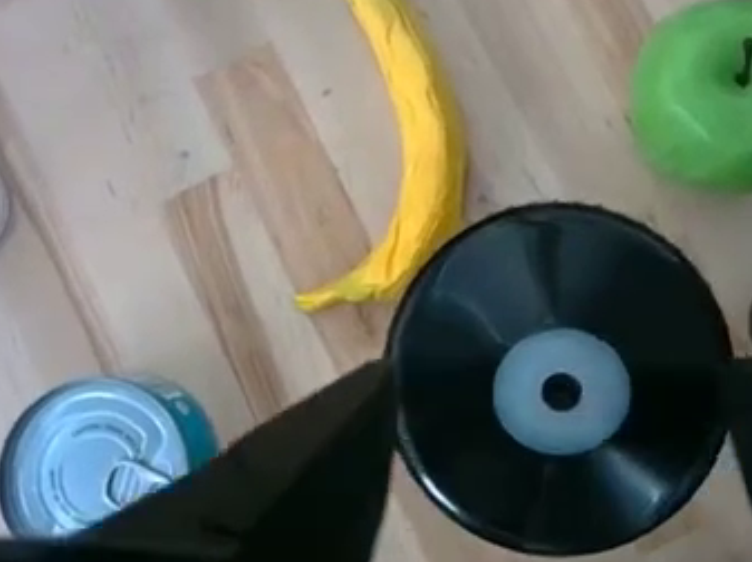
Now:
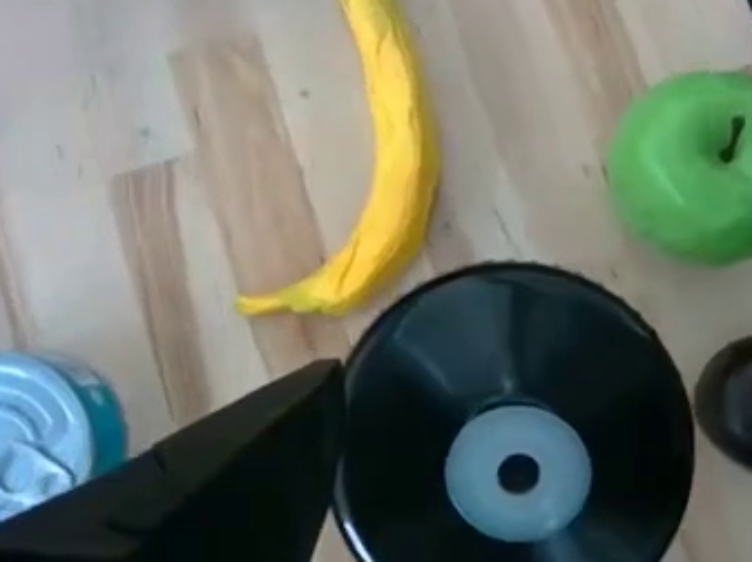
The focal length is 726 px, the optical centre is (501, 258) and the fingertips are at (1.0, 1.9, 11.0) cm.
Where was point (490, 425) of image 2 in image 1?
[528, 350]
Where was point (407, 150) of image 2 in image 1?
[431, 129]
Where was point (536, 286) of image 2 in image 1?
[561, 223]
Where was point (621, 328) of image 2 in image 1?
[641, 249]
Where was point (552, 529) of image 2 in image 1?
[602, 438]
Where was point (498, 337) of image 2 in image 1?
[531, 273]
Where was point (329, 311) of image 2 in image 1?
[381, 295]
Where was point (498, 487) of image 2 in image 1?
[544, 406]
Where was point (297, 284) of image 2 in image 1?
[348, 274]
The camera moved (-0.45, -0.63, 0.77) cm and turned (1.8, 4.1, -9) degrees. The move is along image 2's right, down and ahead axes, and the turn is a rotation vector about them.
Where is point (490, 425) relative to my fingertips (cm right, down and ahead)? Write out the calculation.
In image 1: (528, 350)
Lens distortion: small
Corrected for the turn = (528, 350) rotated by (-1.8, -4.1, 9) degrees = (460, 372)
Shift in y = 372 − 425 = -53 px
Pixels from centre = 372 − 258 = 114 px
Depth = (focal length × move down − pixels from centre × move ahead) / shift = (726 × (-0.63) − 114 × 0.77) / (-53) = (-457.38 − 87.78) / (-53) = -545.16 / (-53) = 10.3 cm
Right of the camera = (x − centre x) × depth / focal length = (490 − 501) × 10.3 / 726 = -0.2 cm
Down from the camera = (y − centre y) × depth / focal length = (425 − 258) × 10.3 / 726 = 2.4 cm
From the fingertips = (right, down, depth) − fingertips = (-0.2, 2.4, 10.3) − (1.0, 1.9, 11.0) = (-1.2, 0.5, -0.7) cm
Is that point where the fingertips would close? yes
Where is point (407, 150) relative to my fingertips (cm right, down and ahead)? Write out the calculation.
In image 1: (431, 129)
Lens distortion: small
Corrected for the turn = (431, 129) rotated by (-1.8, -4.1, 9) degrees = (398, 138)
Shift in y = 138 − 150 = -12 px
Pixels from centre = 138 − 258 = -120 px
Depth = (focal length × move down − pixels from centre × move ahead) / shift = (726 × (-0.63) − (-120) × 0.77) / (-12) = (-457.38 − (-92.4)) / (-12) = -364.98 / (-12) = 30.4 cm
Right of the camera = (x − centre x) × depth / focal length = (407 − 501) × 30.4 / 726 = -3.9 cm
Down from the camera = (y − centre y) × depth / focal length = (150 − 258) × 30.4 / 726 = -4.5 cm
From the fingertips = (right, down, depth) − fingertips = (-3.9, -4.5, 30.4) − (1.0, 1.9, 11.0) = (-4.9, -6.4, 19.4) cm
Is that point where the fingertips would close? no
